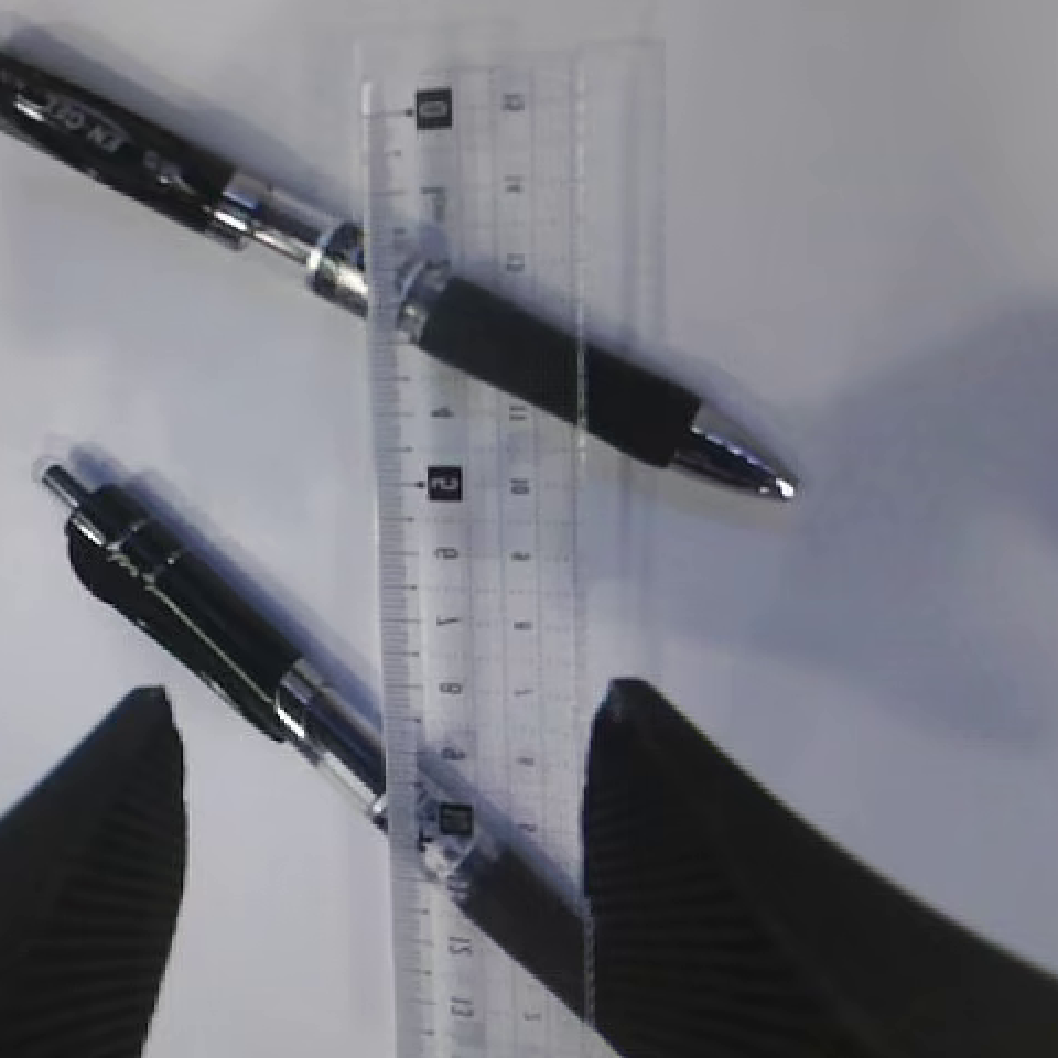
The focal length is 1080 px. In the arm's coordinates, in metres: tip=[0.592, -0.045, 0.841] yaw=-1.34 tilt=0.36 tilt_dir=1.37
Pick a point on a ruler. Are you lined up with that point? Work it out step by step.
Ruler: at (481, 148)
Spot straight below the gripper: (460, 587)
Gap right in the image ≈ -0.001 m
Gap up in the image ≈ 0.061 m
Image right, in the arm's axes = (cos(yaw), sin(yaw)) = (cos(-1.34), sin(-1.34)) = (0.229, -0.973)
Image up, in the arm's axes = (-sin(yaw), cos(yaw)) = (0.973, 0.229)
Move = gap right * image right + gap up * image up = -0.001 * (0.229, -0.973) + 0.061 * (0.973, 0.229) = (0.059, 0.015) m
Target = tip + move = (0.592, -0.045) + (0.059, 0.015) = (0.651, -0.030) m
Distance to move = sqrt(0.059^2 + 0.015^2) = 0.061 m
Lined up (within 0.02 m)? 0.061 >= 0.02, so no
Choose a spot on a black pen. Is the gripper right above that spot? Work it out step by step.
Black pen: at (133, 563)
Spot straight below the gripper: (460, 587)
Gap right in the image ≈ -0.053 m
Gap up in the image ≈ -0.001 m
Image right, in the arm's axes = (cos(yaw), sin(yaw)) = (cos(-1.34), sin(-1.34)) = (0.229, -0.973)
Image up, in the arm's axes = (-sin(yaw), cos(yaw)) = (0.973, 0.229)
Move = gap right * image right + gap up * image up = -0.053 * (0.229, -0.973) + (-0.001) * (0.973, 0.229) = (-0.013, 0.051) m
Target = tip + move = (0.592, -0.045) + (-0.013, 0.051) = (0.579, 0.006) m
Distance to move = sqrt((-0.013)^2 + 0.051^2) = 0.053 m
Lined up (within 0.02 m)? 0.053 >= 0.02, so no
